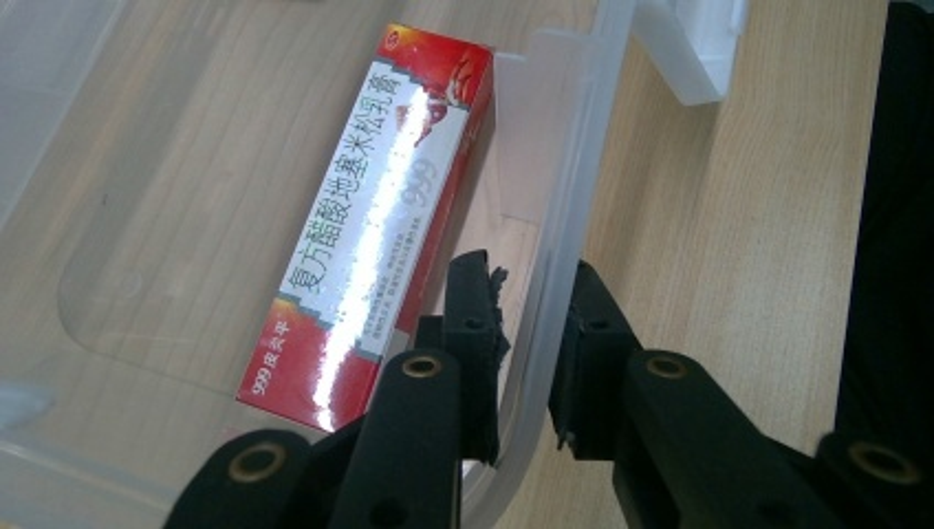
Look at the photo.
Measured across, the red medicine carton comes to four centimetres.
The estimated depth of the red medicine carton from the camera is fifteen centimetres.
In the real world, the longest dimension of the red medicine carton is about fourteen centimetres.
